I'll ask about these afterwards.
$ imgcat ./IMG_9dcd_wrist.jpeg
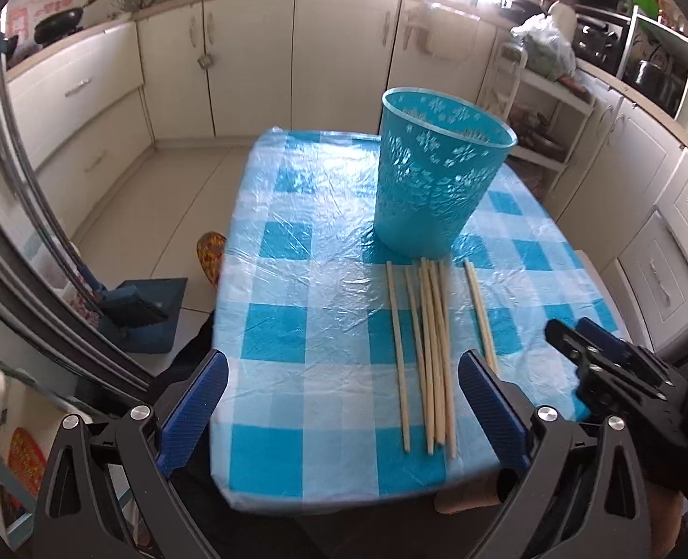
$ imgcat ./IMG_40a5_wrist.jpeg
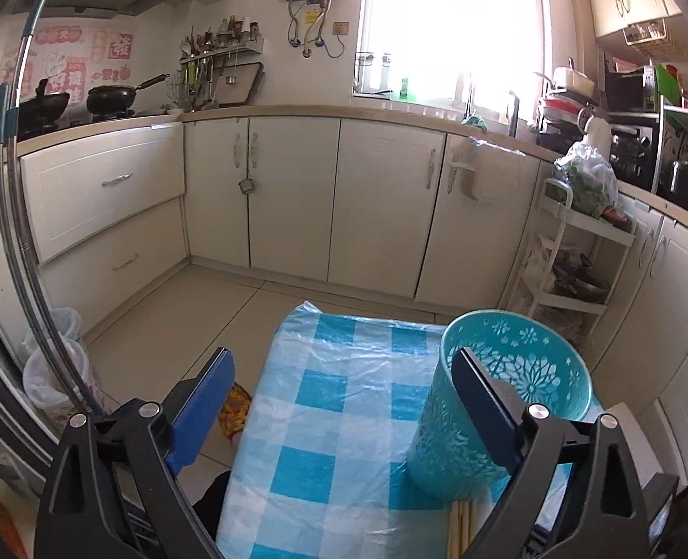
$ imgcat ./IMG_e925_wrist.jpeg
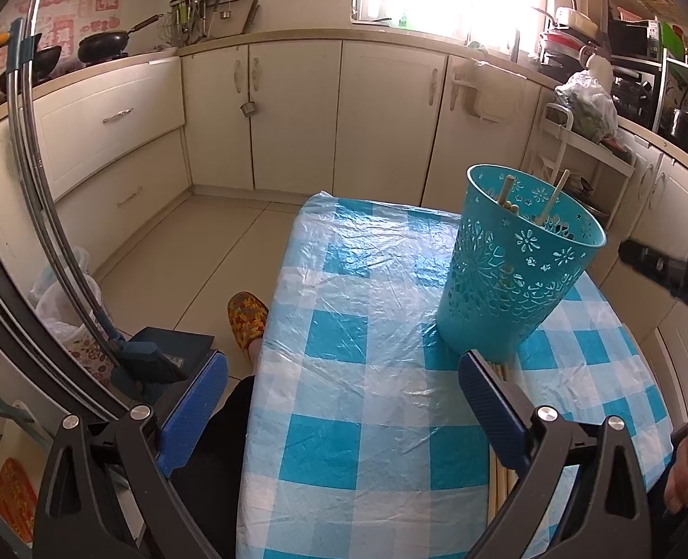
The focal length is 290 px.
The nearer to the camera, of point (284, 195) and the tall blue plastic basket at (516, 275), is the tall blue plastic basket at (516, 275).
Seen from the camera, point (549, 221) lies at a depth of 9.1 inches.
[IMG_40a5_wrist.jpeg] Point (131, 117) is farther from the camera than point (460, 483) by 27.9 inches.
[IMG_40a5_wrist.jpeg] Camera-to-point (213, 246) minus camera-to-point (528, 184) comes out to 16.7 inches.
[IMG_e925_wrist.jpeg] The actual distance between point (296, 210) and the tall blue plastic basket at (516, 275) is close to 45.8 inches.
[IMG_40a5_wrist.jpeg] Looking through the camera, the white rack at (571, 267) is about 31.1 inches away.
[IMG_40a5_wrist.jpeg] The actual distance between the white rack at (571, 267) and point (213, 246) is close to 60.0 inches.
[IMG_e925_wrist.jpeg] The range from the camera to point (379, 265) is 13.7 inches.
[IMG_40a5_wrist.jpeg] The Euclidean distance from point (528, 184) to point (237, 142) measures 44.2 inches.
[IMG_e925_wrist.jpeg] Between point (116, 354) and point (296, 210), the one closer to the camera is point (116, 354).
